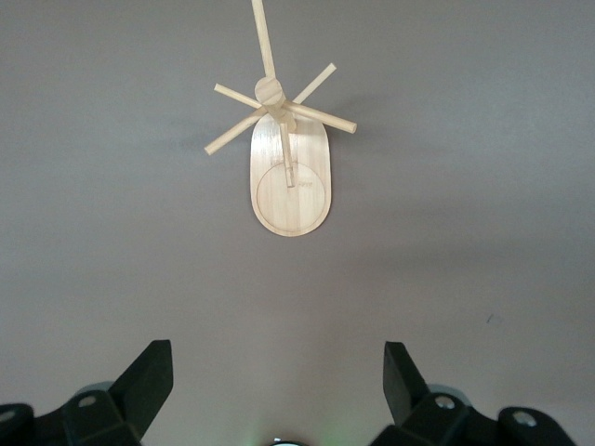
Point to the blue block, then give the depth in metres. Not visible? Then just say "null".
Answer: null
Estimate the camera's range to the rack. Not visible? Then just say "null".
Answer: about 0.620 meters
